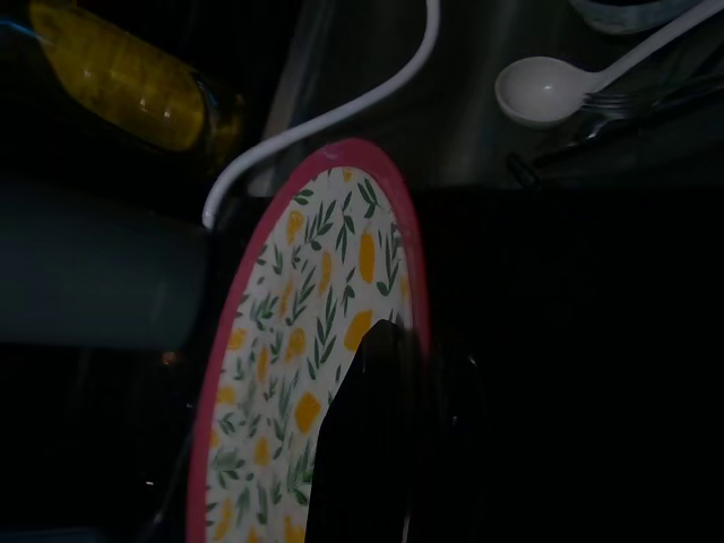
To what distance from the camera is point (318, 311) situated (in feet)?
0.586

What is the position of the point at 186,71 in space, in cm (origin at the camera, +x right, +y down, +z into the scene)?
(-14.8, -16.4, 37.4)

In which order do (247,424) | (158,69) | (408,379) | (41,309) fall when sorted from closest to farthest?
1. (408,379)
2. (247,424)
3. (41,309)
4. (158,69)

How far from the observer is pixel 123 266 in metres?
0.306

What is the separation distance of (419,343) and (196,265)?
279mm

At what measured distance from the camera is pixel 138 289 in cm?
31.0

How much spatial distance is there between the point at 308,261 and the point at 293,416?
0.063 m

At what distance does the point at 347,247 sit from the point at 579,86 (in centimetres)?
30.1

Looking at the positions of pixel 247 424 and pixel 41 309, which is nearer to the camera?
pixel 247 424

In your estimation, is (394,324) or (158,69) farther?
(158,69)

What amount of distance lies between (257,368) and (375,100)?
24.4 centimetres

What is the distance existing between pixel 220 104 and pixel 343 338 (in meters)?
0.304

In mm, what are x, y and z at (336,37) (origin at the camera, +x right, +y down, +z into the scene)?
(-25, -199, 390)

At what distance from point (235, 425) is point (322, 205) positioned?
0.113m

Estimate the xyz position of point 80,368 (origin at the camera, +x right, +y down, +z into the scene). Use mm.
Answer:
(-256, 88, 408)

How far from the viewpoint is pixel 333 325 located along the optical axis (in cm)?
16.5

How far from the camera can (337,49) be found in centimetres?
38.9

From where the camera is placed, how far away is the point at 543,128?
0.385 meters

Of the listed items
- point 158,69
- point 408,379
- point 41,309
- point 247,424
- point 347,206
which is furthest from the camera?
point 158,69

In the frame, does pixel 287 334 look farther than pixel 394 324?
Yes

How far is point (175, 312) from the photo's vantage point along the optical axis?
325 mm

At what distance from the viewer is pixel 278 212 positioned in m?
0.213

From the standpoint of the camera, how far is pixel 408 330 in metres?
0.098
